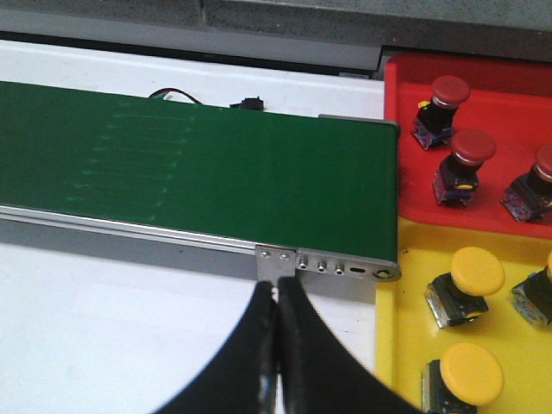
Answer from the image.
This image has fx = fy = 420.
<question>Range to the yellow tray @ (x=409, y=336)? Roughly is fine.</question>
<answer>The depth is 35 centimetres.</answer>
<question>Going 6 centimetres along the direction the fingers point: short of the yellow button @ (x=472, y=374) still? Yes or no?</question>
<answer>yes</answer>
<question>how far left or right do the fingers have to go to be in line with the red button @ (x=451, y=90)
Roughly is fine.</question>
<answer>17 centimetres to the right, approximately.</answer>
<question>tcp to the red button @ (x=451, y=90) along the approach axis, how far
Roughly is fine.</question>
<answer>The red button @ (x=451, y=90): 33 centimetres.</answer>
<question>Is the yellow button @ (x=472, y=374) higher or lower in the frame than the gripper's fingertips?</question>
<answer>The yellow button @ (x=472, y=374) is lower in the frame.</answer>
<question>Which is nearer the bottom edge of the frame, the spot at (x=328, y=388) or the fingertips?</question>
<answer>The spot at (x=328, y=388) is nearer the bottom of the frame than the fingertips.</answer>
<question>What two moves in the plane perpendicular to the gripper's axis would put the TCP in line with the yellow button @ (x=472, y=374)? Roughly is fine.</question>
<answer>Shift it 12 centimetres to the right and 12 centimetres down.</answer>
